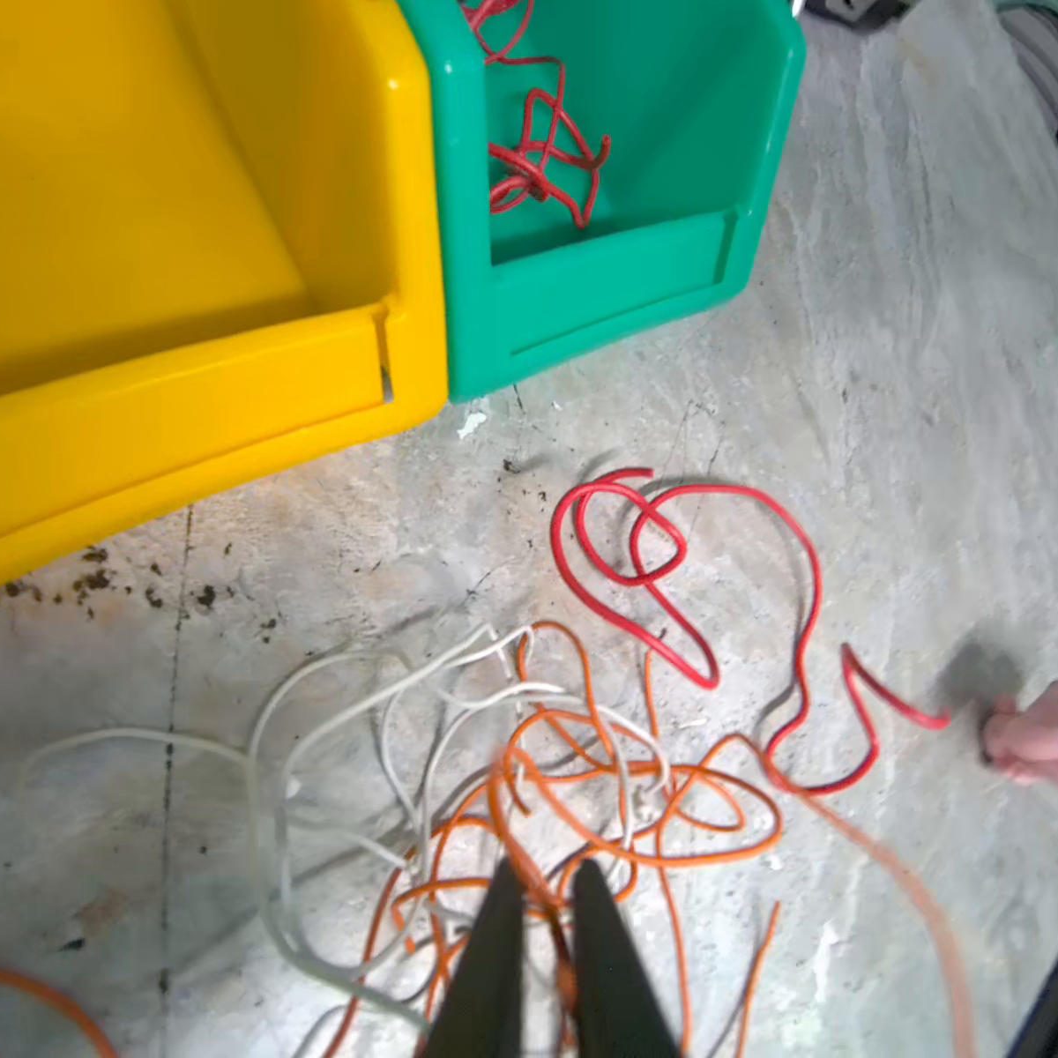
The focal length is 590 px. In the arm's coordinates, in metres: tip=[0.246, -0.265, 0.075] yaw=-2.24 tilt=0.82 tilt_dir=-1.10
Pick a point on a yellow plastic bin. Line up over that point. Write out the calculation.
Yellow plastic bin: at (77, 288)
Spot straight below the gripper: (539, 887)
Error right in the picture ~ -0.093 m
Error up in the picture ~ 0.118 m
Picture right, in the arm's axes = (cos(yaw), sin(yaw)) = (cos(-2.24), sin(-2.24)) = (-0.620, -0.784)
Picture up, in the arm's axes = (-sin(yaw), cos(yaw)) = (0.784, -0.620)
Move = error right * picture right + error up * picture up = -0.093 * (-0.620, -0.784) + 0.118 * (0.784, -0.620) = (0.150, 0.000) m
New position = tip + move = (0.246, -0.265) + (0.150, 0.000) = (0.396, -0.265) m
Length of the move = sqrt(0.150**2 + 0.000**2) = 0.150 m
Lined up before the move (within 0.02 m)? 0.150 >= 0.02, so no
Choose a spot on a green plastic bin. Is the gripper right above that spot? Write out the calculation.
Green plastic bin: at (682, 71)
Spot straight below the gripper: (539, 887)
Error right in the picture ~ 0.056 m
Error up in the picture ~ 0.204 m
Picture right, in the arm's axes = (cos(yaw), sin(yaw)) = (cos(-2.24), sin(-2.24)) = (-0.620, -0.784)
Picture up, in the arm's axes = (-sin(yaw), cos(yaw)) = (0.784, -0.620)
Move = error right * picture right + error up * picture up = 0.056 * (-0.620, -0.784) + 0.204 * (0.784, -0.620) = (0.125, -0.170) m
New position = tip + move = (0.246, -0.265) + (0.125, -0.170) = (0.371, -0.435) m
Length of the move = sqrt(0.125**2 + (-0.170)**2) = 0.211 m
Lined up (within 0.02 m)? 0.211 >= 0.02, so no
